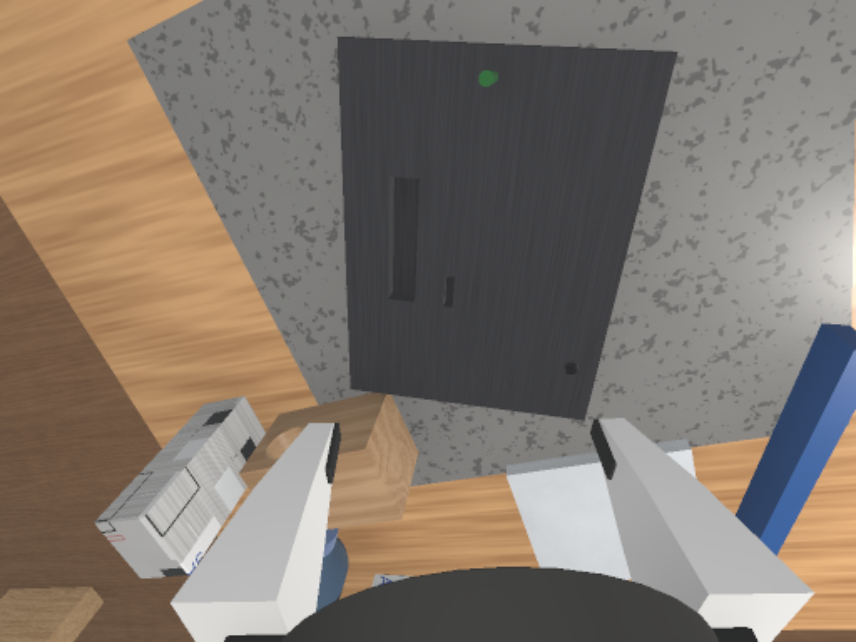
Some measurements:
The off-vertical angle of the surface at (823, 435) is 89 degrees.
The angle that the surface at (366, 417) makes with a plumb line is 0 degrees.
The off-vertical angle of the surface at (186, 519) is 0 degrees.
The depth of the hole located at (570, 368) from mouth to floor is 0.008m.
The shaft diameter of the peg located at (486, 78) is 0.004m.
